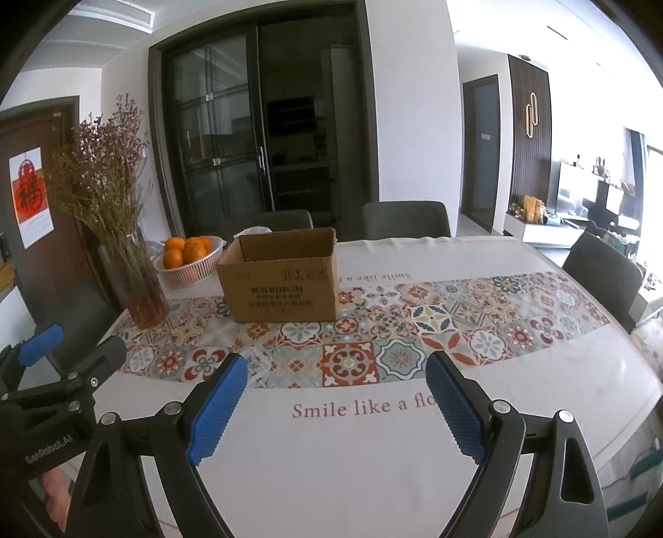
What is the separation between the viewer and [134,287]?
484mm

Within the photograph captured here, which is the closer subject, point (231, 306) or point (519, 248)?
point (231, 306)

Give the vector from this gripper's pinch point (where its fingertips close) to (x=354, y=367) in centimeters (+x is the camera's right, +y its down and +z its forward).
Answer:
(3.1, 10.6, 29.4)

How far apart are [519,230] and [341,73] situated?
7.473 ft

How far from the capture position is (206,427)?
7.0cm

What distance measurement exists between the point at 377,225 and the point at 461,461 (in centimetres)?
81.3

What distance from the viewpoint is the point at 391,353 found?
44.4cm

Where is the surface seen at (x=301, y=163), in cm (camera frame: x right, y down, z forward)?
(-25.0, -88.3, 170.0)

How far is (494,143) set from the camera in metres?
2.346

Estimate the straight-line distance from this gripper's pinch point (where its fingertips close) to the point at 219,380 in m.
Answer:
0.062

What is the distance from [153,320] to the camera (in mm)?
544

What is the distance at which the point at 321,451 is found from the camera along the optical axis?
29.6cm

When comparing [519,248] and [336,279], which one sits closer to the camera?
[336,279]

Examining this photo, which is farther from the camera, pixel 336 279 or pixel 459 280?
pixel 459 280

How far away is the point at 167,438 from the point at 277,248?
564mm

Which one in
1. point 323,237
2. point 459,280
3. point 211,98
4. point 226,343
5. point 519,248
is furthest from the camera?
point 211,98

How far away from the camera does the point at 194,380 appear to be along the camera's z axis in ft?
1.316

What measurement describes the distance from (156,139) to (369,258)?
1774 mm

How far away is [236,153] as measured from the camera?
59.77 inches

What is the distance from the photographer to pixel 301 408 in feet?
1.177

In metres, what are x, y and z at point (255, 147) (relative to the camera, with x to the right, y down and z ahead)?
(-0.545, -0.936, 1.492)

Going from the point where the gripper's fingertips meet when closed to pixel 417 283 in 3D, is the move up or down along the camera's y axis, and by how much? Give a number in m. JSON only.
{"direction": "up", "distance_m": 0.040}

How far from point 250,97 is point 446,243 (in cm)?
153.2

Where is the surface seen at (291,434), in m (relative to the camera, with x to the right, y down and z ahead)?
(-0.063, 0.216, 0.320)

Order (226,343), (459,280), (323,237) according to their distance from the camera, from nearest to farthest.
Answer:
1. (226,343)
2. (323,237)
3. (459,280)

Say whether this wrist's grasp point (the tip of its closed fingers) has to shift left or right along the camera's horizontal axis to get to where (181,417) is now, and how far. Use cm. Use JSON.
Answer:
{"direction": "left", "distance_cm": 5.3}

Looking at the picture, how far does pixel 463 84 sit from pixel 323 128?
285.9 centimetres
